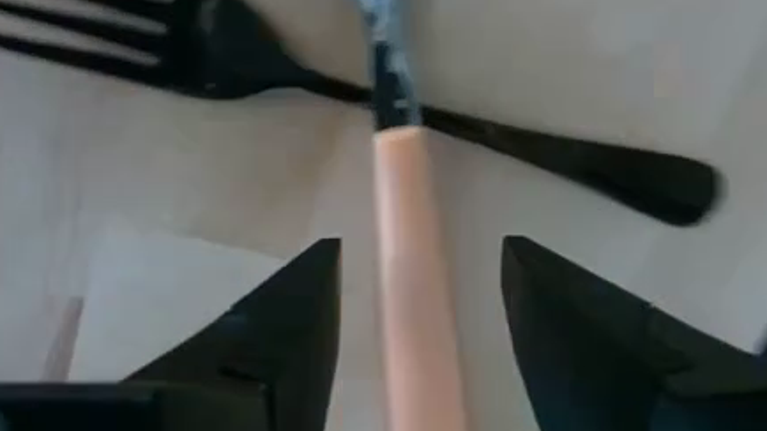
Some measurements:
Between saying the black fork at pixel <212, 29> is on the photo's right and saying it is on the photo's left, which is the mistake, the second or the first?
=> The first.
On the horizontal interval spanning the centers of the salmon-orange-handled fork at pixel <412, 283> and the black fork at pixel <212, 29>, which end, left or right, is the salmon-orange-handled fork at pixel <412, 283> at?
=> Right.
